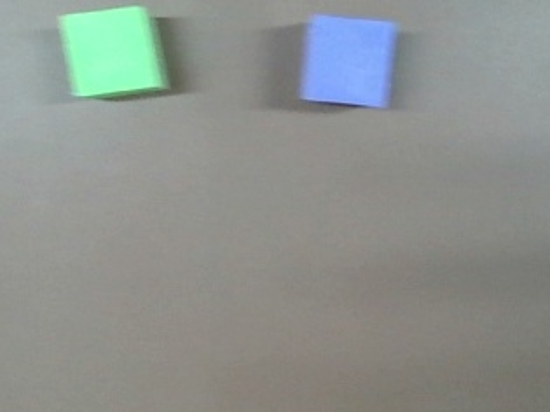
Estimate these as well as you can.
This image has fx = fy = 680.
gripper aperture needed for the green cube?
1: 109 mm
2: 43 mm
3: 27 mm
4: 69 mm
-> 4
More than 30 mm wide: is that true of the purple block at [350, 53]?
1: No
2: Yes
-> 2
Estimate the camera's range to the green cube.
1: 795 mm
2: 499 mm
-> 2
